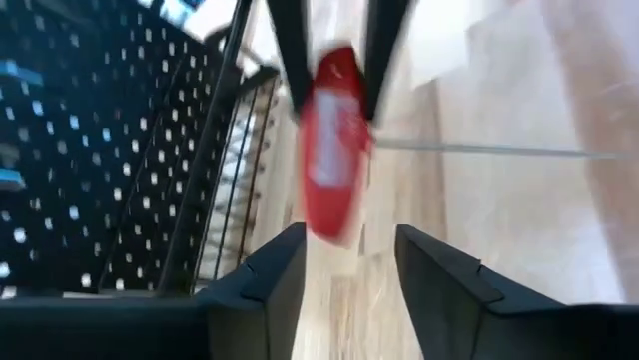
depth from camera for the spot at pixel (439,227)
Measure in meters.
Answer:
0.187 m
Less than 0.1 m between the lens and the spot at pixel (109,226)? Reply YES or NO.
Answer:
NO
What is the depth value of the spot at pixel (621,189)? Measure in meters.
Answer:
0.137 m
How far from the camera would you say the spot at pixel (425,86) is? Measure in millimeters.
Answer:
233 mm
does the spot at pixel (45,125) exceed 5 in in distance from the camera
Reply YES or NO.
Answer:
YES
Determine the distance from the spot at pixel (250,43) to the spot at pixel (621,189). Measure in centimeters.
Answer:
50.6 cm
